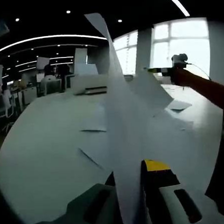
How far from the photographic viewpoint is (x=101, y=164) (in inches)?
6.43

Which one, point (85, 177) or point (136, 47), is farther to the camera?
point (136, 47)

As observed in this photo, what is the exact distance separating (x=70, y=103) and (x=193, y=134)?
0.580 meters

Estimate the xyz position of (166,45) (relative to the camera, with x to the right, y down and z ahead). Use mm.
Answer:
(1407, -1908, 2224)

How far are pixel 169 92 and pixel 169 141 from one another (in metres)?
0.847

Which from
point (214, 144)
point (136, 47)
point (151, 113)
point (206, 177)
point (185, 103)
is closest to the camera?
point (206, 177)

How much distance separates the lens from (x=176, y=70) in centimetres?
37.8

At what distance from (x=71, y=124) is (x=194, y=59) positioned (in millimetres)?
2731

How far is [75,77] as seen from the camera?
0.758 metres

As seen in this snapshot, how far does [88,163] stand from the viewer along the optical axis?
0.165 meters

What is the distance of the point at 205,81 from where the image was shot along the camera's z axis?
0.926 ft

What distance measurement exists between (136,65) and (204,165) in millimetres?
3666

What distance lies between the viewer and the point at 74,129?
28.6 cm

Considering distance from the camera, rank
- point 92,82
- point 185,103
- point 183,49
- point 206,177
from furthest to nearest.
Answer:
point 183,49, point 92,82, point 185,103, point 206,177

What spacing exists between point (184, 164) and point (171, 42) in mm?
3120

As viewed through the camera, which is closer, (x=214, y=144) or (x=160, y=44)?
(x=214, y=144)

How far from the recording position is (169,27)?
1.961 m

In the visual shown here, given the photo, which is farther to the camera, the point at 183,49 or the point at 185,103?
the point at 183,49

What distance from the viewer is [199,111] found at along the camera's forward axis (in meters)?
0.366

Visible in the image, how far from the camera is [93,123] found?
0.319 m

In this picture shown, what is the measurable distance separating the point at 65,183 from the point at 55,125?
0.730ft

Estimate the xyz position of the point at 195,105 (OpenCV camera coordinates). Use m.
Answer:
(0.459, -0.035, 0.454)

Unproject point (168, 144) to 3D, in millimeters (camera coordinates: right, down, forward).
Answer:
(116, 72, 193)
